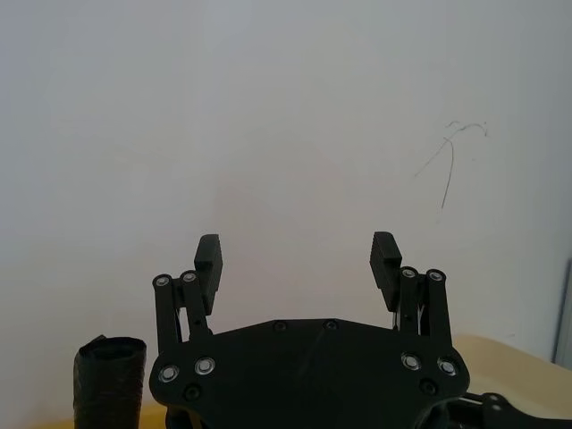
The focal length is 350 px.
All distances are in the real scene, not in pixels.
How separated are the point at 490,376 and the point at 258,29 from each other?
69.4 cm

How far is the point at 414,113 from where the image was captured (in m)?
0.50

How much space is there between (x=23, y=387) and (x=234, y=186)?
0.26m

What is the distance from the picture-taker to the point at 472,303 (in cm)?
65.4

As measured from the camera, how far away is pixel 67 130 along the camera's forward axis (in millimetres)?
299

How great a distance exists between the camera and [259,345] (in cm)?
11.5

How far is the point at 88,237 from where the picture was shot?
1.037ft

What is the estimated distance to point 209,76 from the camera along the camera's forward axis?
0.35 meters

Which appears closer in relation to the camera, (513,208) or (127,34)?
(127,34)

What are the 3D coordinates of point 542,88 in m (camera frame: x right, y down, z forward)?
(0.457, -0.227, 0.616)

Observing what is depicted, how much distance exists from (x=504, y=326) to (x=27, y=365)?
2.614ft

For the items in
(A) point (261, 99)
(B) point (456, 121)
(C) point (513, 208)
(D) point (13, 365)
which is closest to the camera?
(D) point (13, 365)

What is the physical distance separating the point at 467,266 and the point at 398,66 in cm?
38.0

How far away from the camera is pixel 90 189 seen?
1.029 feet

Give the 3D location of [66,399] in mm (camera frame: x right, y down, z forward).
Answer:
(-196, 164, 312)

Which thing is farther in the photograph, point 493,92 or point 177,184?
point 493,92

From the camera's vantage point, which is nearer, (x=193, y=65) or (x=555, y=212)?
(x=193, y=65)

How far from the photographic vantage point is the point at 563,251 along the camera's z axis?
0.80 meters

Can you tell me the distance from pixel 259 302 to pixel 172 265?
11.5 cm

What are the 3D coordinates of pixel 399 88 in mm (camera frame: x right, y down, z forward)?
(154, -173, 473)

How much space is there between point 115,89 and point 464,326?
0.68 meters

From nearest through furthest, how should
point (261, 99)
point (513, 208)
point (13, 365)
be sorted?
1. point (13, 365)
2. point (261, 99)
3. point (513, 208)

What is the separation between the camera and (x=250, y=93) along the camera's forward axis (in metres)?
0.38
